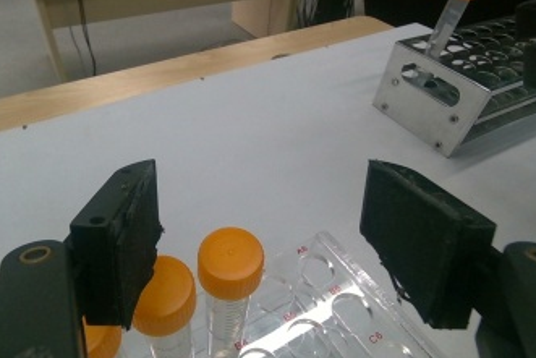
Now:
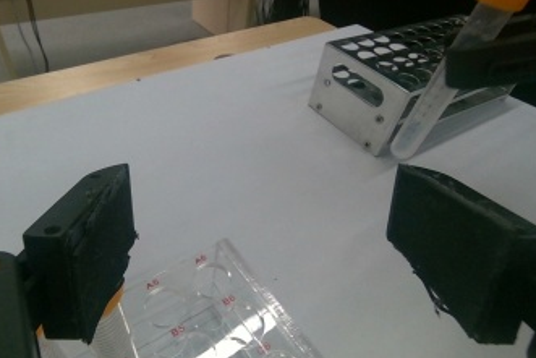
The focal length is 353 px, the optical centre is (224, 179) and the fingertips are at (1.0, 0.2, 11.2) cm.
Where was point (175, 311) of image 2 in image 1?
[283, 298]
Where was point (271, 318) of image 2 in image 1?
[378, 309]
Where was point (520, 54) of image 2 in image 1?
out of view
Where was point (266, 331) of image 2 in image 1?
[375, 321]
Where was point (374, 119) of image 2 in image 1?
[448, 118]
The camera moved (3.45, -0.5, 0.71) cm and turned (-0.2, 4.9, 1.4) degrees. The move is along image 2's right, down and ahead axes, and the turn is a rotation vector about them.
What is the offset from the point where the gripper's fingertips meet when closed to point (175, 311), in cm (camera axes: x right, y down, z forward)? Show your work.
Same point in image 1: (283, 298)
Lens distortion: small
With the camera's turn undone = (283, 298) rotated by (0.2, -4.9, -1.4) degrees = (255, 294)
Parallax in x = 255 - 175 = 80 px
Pixels from centre = 255 - 224 = 31 px
Depth = (focal length × move right - pixels from centre × move ahead) / parallax = (353 × 3.45 - 31 × 0.71) / 80 = (1217.85 - 22.01) / 80 = 1195.84 / 80 = 14.9 cm
Right of the camera = (x - centre x) × depth / focal length = (175 - 224) × 14.9 / 353 = -2.1 cm
Down from the camera = (y - centre y) × depth / focal length = (311 - 179) × 14.9 / 353 = 5.6 cm
Offset = (right, down, depth) - fingertips = (-2.1, 5.6, 14.9) - (1.0, 0.2, 11.2) = (-3.1, 5.4, 3.7) cm
Between the fingers? no
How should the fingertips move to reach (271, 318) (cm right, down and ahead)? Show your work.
Same point in image 1: (378, 309)
Lens distortion: small
With the camera's turn undone = (378, 309) rotated by (0.2, -4.9, -1.4) degrees = (346, 300)
Parallax in x = 346 - 271 = 75 px
Pixels from centre = 346 - 224 = 122 px
Depth = (focal length × move right - pixels from centre × move ahead) / parallax = (353 × 3.45 - 122 × 0.71) / 75 = (1217.85 - 86.62) / 75 = 1131.23 / 75 = 15.1 cm
Right of the camera = (x - centre x) × depth / focal length = (271 - 224) × 15.1 / 353 = 2.0 cm
Down from the camera = (y - centre y) × depth / focal length = (318 - 179) × 15.1 / 353 = 5.9 cm
Offset = (right, down, depth) - fingertips = (2.0, 5.9, 15.1) - (1.0, 0.2, 11.2) = (1.0, 5.7, 3.9) cm
Between the fingers? no
